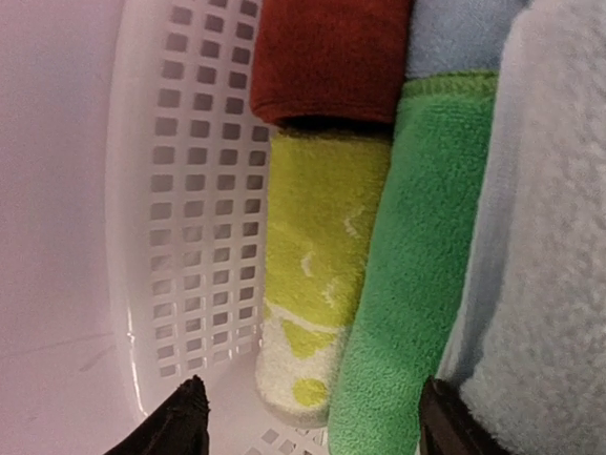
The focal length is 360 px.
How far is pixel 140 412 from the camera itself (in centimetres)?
14.1

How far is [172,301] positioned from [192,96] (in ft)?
0.27

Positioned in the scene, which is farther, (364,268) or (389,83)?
(364,268)

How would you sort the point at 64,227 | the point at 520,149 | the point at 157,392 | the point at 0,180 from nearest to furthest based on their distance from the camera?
the point at 520,149 → the point at 0,180 → the point at 64,227 → the point at 157,392

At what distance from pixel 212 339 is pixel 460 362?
114mm

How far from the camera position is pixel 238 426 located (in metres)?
0.15

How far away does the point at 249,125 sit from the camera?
14.2 cm

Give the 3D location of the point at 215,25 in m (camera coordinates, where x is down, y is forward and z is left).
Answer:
(-0.076, 0.119, 0.034)

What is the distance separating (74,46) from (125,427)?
0.552 ft

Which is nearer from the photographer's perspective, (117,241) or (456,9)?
(456,9)

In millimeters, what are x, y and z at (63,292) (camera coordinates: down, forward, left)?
(26, 116, 93)

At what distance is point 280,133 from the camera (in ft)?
0.43

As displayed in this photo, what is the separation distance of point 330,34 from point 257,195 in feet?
0.26

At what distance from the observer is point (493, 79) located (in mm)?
79

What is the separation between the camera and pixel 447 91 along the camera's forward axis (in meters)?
0.09

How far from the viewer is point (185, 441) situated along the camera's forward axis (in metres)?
0.08

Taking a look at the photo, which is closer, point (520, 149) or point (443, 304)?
point (520, 149)

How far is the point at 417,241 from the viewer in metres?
0.10

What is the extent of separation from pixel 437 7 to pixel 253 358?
16.7 centimetres

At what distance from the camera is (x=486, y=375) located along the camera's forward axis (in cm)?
7.0

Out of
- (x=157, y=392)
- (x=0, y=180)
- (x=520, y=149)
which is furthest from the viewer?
(x=157, y=392)

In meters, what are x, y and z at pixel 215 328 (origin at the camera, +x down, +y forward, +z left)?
(0.046, 0.157, 0.040)

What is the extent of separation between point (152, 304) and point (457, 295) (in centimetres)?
11.2
